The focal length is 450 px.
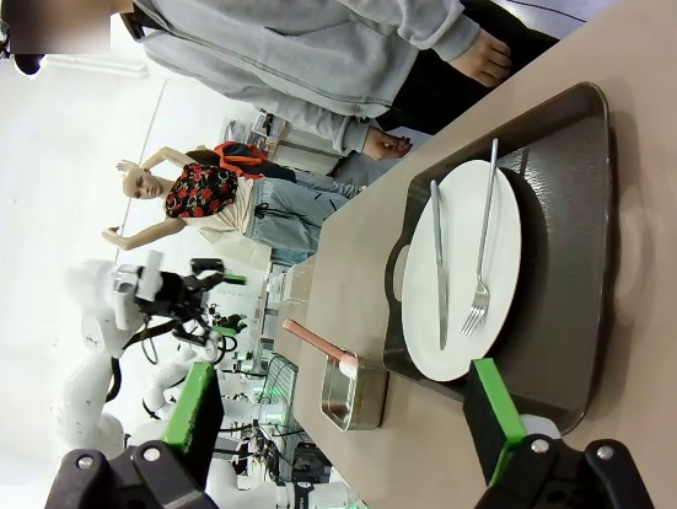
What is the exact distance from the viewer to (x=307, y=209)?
2.055 m

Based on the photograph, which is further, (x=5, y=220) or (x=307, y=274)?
(x=5, y=220)

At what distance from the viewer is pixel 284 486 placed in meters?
1.055

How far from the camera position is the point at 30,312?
11.810 feet

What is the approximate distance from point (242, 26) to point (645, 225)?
629mm

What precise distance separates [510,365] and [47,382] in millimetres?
4590

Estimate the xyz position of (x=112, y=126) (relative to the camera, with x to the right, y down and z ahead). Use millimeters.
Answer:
(-2238, -1260, 3893)

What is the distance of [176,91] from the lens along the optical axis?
4114mm

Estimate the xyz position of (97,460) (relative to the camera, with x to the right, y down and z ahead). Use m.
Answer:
(-0.062, 0.052, 0.094)

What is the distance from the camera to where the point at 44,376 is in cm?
361.8

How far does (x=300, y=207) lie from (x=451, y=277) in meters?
1.568

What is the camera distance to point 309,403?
1.105m

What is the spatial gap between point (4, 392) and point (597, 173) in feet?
16.381

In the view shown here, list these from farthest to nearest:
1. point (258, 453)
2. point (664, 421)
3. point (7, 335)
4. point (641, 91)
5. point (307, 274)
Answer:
point (7, 335) > point (258, 453) > point (307, 274) > point (641, 91) > point (664, 421)

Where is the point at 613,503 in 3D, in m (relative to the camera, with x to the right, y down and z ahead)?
(0.063, 0.058, 0.078)

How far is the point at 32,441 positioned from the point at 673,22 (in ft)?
16.969

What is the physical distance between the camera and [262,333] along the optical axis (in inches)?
170.91

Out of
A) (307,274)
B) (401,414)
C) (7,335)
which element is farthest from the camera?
(7,335)

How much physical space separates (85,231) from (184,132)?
1.381m

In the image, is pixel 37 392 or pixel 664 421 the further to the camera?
pixel 37 392

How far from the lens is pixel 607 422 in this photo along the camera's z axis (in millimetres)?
270

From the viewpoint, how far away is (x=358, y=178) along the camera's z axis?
13.513 feet

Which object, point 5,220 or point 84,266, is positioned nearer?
point 84,266
